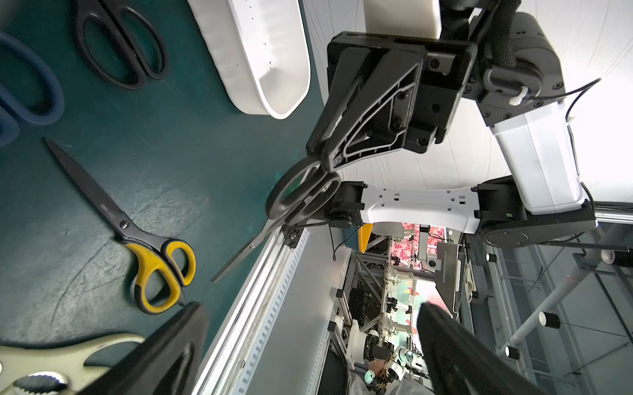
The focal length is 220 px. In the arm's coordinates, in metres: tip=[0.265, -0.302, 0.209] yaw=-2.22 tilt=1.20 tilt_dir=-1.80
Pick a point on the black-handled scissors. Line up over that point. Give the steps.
Black-handled scissors: pixel (300, 207)
Where the gripper would land: (80, 252)
Error right in the picture ≈ 0.051 m
Error up in the picture ≈ 0.035 m
Picture right, in the arm's axes = (cos(yaw), sin(yaw)) = (cos(-2.22), sin(-2.22)) = (-0.605, -0.797)
Picture up, in the arm's axes = (-sin(yaw), cos(yaw)) = (0.797, -0.605)
Move = error right × picture right + error up × picture up = 0.051 × (-0.605, -0.797) + 0.035 × (0.797, -0.605) = (-0.003, -0.062) m
Target = tip + move = (0.265, -0.302) + (-0.003, -0.062) = (0.262, -0.364) m
Distance to move = √((-0.003)² + (-0.062)²) = 0.062 m
Lined up already (within 0.02 m)? 0.062 ≥ 0.02, so no
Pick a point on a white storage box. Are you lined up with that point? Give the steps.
White storage box: pixel (254, 35)
Where the gripper would land: (80, 252)
Error right in the picture ≈ 0.206 m
Error up in the picture ≈ 0.253 m
Picture right, in the arm's axes = (cos(yaw), sin(yaw)) = (cos(-2.22), sin(-2.22)) = (-0.605, -0.797)
Picture up, in the arm's axes = (-sin(yaw), cos(yaw)) = (0.797, -0.605)
Move = error right × picture right + error up × picture up = 0.206 × (-0.605, -0.797) + 0.253 × (0.797, -0.605) = (0.077, -0.317) m
Target = tip + move = (0.265, -0.302) + (0.077, -0.317) = (0.342, -0.619) m
Distance to move = √(0.077² + (-0.317)²) = 0.326 m
Lined up (within 0.02 m)? 0.326 ≥ 0.02, so no
